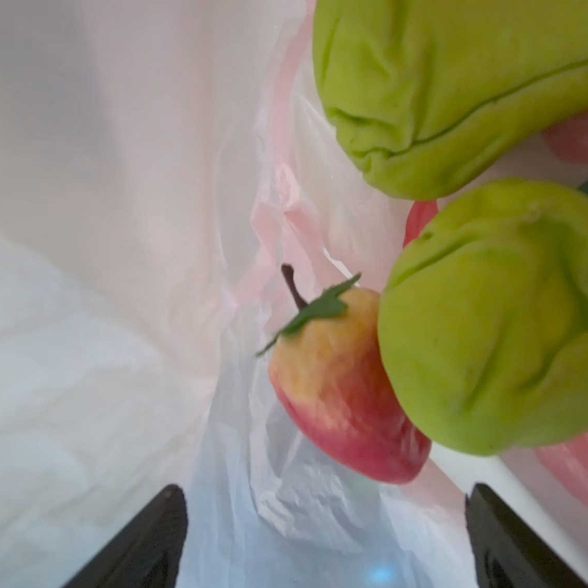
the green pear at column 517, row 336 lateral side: right
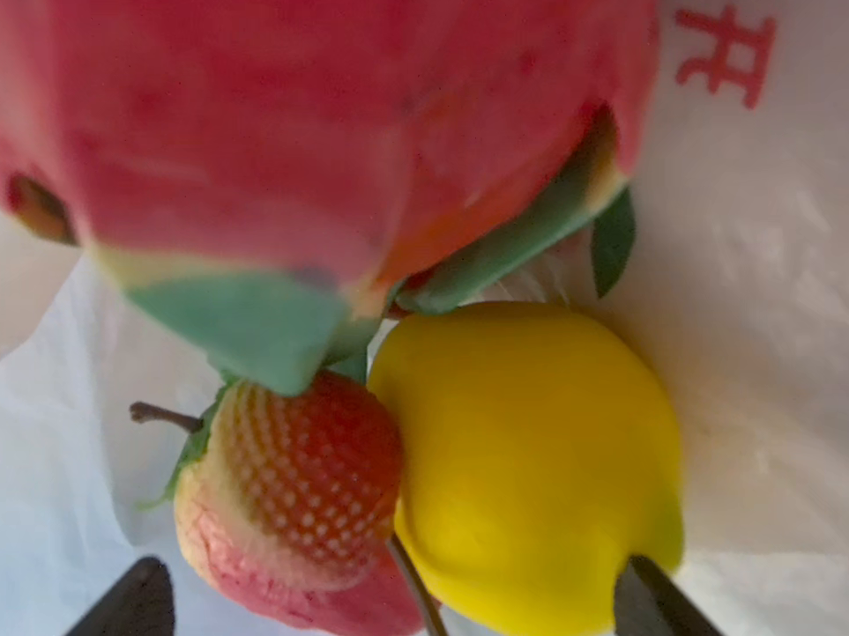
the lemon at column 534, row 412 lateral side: right
